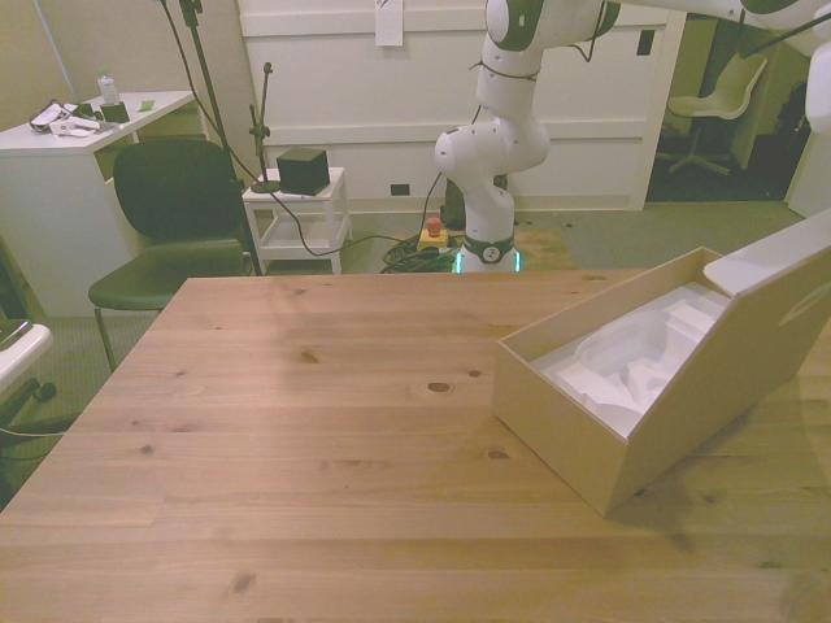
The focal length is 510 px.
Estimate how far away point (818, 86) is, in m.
0.381
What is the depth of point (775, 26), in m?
0.477
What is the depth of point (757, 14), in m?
0.476
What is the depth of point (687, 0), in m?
0.617
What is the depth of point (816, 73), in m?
0.385
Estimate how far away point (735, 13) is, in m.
0.598
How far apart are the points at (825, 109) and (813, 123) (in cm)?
1.3
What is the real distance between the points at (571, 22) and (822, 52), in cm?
45.3
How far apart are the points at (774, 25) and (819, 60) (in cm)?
12.2
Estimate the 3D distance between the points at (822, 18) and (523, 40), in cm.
44.0
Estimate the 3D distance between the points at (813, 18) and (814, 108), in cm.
14.5
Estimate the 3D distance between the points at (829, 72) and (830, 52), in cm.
1.7
